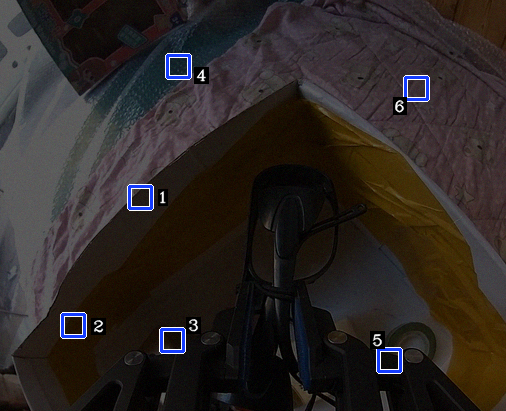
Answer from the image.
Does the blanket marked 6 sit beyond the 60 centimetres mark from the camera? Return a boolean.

false

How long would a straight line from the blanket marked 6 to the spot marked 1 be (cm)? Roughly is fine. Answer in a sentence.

The straight-line distance between the blanket marked 6 and the spot marked 1 is 33 centimetres.

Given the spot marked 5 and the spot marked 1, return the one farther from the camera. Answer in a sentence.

From the camera's viewpoint, the farther of the spot marked 5 and the spot marked 1 is the spot marked 1.

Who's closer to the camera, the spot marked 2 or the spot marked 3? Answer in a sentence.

When the spot marked 2 and the spot marked 3 are compared by distance to the camera, the closer is the spot marked 2.

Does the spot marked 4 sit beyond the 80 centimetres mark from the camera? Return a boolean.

false

